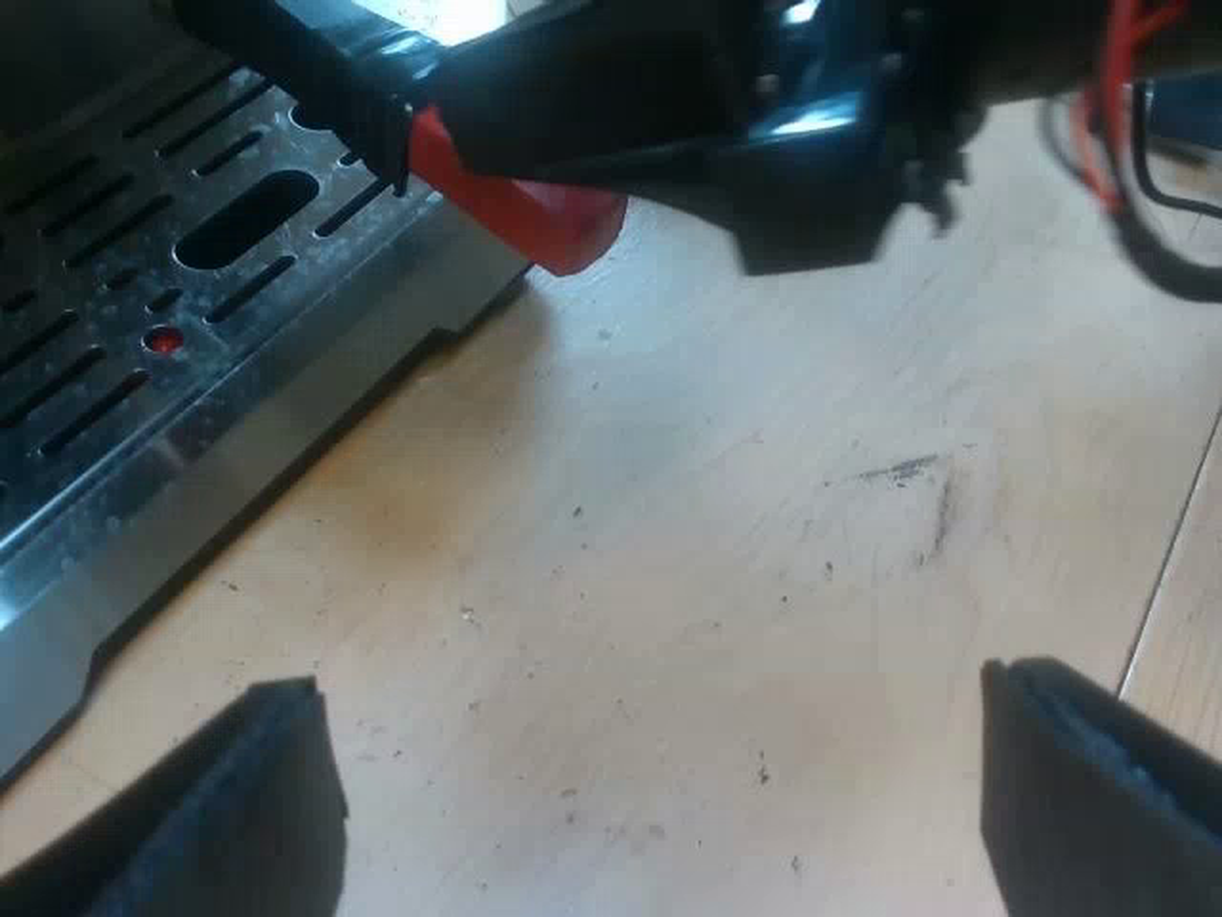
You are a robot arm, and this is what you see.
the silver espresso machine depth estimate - 34.3 centimeters.
